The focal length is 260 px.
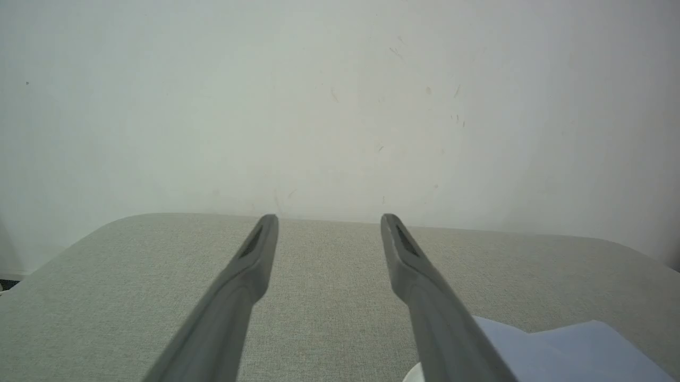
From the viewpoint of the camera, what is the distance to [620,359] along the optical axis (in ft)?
0.789

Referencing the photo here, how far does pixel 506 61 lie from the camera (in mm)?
538

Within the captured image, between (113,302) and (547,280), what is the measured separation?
0.534 meters

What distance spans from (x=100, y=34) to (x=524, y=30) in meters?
0.842

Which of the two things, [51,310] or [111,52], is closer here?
[51,310]

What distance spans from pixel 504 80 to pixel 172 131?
2.410 ft

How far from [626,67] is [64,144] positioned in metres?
1.292

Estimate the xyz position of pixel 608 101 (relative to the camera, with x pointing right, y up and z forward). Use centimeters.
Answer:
(63.4, 19.4, 58.0)

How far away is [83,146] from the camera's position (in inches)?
22.93

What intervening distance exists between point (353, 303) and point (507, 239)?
0.324 metres

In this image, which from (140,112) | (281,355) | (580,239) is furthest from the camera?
(140,112)

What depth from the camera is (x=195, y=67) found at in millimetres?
522

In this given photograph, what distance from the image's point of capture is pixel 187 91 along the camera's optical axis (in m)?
0.542

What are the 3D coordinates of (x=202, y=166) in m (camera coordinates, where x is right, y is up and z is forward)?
(-0.317, 0.040, 0.613)

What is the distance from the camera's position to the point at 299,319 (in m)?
0.267

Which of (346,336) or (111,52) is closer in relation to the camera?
(346,336)

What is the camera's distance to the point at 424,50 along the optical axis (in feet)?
1.717

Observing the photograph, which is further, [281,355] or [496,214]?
[496,214]

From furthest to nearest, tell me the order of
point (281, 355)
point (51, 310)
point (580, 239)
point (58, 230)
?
point (58, 230) → point (580, 239) → point (51, 310) → point (281, 355)

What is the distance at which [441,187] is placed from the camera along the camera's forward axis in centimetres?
65.8

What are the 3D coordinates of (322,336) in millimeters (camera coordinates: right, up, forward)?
(-15, -148, 252)

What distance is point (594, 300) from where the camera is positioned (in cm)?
31.7

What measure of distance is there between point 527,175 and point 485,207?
0.128 meters
